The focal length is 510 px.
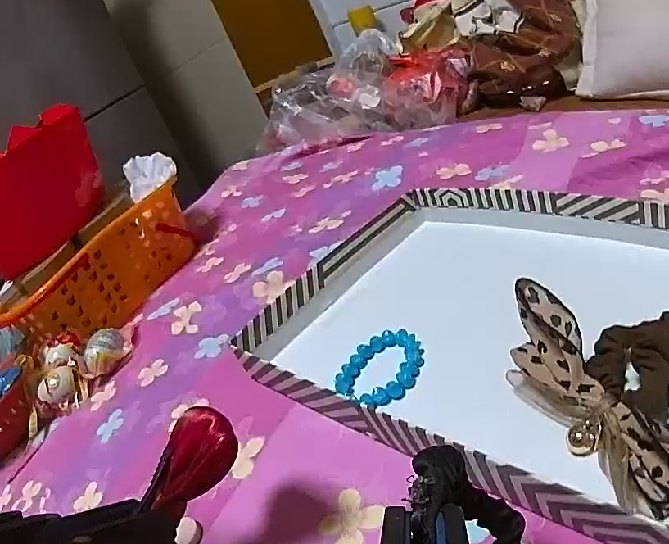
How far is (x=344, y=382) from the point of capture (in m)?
0.318

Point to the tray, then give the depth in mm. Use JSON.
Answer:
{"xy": [325, 273], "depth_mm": 414}

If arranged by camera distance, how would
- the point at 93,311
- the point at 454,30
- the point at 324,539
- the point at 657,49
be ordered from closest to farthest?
1. the point at 324,539
2. the point at 93,311
3. the point at 657,49
4. the point at 454,30

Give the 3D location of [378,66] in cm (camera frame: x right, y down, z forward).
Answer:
(7.9, -44.6, 102.5)

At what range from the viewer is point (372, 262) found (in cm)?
44.1

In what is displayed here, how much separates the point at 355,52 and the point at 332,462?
3.249 ft

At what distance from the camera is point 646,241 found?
1.010 feet

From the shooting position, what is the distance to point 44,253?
0.591 metres

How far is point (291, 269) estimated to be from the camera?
48.8 centimetres

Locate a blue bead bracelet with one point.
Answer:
(381, 369)

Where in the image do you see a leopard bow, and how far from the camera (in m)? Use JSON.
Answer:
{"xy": [569, 369], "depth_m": 0.222}

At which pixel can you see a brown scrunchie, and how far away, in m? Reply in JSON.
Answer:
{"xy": [653, 353], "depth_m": 0.202}

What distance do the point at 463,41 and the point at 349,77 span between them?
0.829 ft

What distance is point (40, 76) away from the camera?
1.233 m

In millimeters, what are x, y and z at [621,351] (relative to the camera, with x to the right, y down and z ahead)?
(145, 35, 225)

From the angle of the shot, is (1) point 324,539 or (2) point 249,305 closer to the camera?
(1) point 324,539

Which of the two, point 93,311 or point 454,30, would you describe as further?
point 454,30

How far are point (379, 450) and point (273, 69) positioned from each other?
1.421 meters

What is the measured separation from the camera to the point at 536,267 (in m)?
0.343

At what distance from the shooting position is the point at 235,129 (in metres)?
1.725

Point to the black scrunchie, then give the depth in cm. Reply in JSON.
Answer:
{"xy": [505, 525], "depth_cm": 12.5}

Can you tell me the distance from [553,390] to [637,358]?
0.045m
